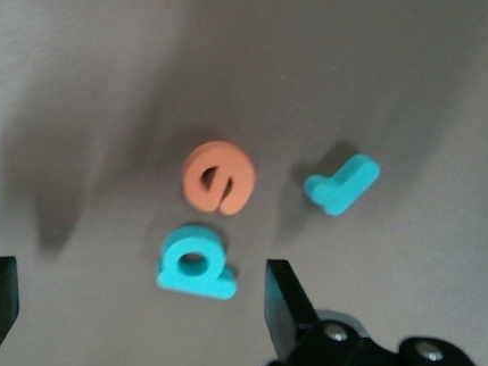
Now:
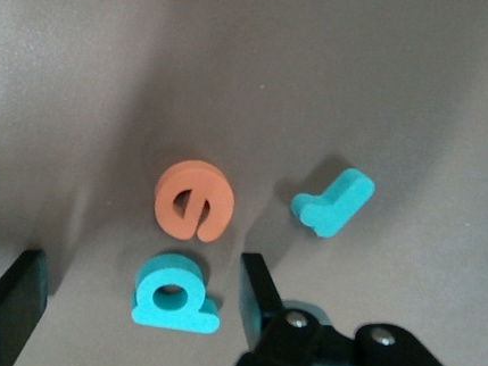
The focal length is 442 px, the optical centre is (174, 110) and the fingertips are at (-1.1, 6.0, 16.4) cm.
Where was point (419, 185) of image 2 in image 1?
[419, 172]
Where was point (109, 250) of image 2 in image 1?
[138, 220]
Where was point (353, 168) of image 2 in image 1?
[361, 154]
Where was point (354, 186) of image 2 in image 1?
[361, 170]
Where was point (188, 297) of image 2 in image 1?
[208, 265]
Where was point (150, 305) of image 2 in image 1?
[174, 271]
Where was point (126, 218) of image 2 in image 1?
[154, 191]
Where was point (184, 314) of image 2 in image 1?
[204, 280]
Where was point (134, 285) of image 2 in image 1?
[160, 252]
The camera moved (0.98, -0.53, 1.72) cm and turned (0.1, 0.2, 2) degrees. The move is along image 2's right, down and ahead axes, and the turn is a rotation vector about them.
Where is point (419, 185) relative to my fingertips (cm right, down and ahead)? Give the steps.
Same point in image 1: (419, 172)
Lens distortion: small
Corrected for the turn = (419, 172) rotated by (-0.1, -0.2, -2) degrees = (419, 164)
Shift in y = 164 - 185 = -21 px
Pixels from centre = 164 - 110 = 54 px
Depth = (focal length · move down - pixels from centre · move ahead) / shift = (442 · (-0.53) - 54 · 1.72) / (-21) = (-234.26 - 92.88) / (-21) = -327.14 / (-21) = 15.6 cm
Right of the camera = (x - centre x) · depth / focal length = (419 - 174) · 15.6 / 442 = 8.6 cm
Down from the camera = (y - centre y) · depth / focal length = (185 - 110) · 15.6 / 442 = 2.6 cm
From the fingertips = (right, down, depth) - fingertips = (8.6, 2.6, 15.6) - (-1.1, 6.0, 16.4) = (9.7, -3.4, -0.8) cm
Between the fingers? no
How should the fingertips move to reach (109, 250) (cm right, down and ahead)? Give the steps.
Same point in image 1: (138, 220)
Lens distortion: small
Corrected for the turn = (138, 220) rotated by (-0.1, -0.2, -2) degrees = (140, 222)
Shift in x = 140 - 109 = 31 px
Pixels from centre = 140 - 174 = -34 px
Depth = (focal length · move right - pixels from centre · move ahead) / shift = (442 · 0.98 - (-34) · 1.72) / 31 = (433.16 - (-58.48)) / 31 = 491.64 / 31 = 15.9 cm
Right of the camera = (x - centre x) · depth / focal length = (109 - 174) · 15.9 / 442 = -2.3 cm
Down from the camera = (y - centre y) · depth / focal length = (250 - 110) · 15.9 / 442 = 5.0 cm
From the fingertips = (right, down, depth) - fingertips = (-2.3, 5.0, 15.9) - (-1.1, 6.0, 16.4) = (-1.2, -1.0, -0.5) cm
Between the fingers? yes
